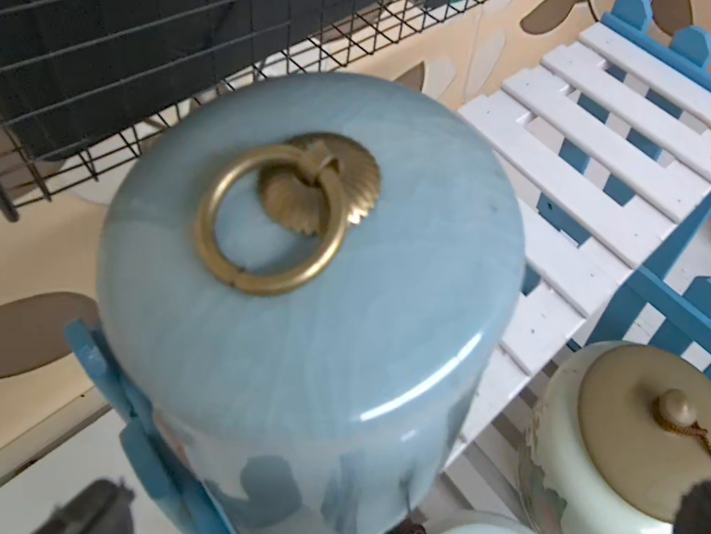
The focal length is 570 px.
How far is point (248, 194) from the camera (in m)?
0.096
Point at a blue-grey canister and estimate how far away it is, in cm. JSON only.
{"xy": [305, 315], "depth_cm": 8.8}
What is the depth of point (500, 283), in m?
0.101
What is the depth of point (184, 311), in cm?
9.0
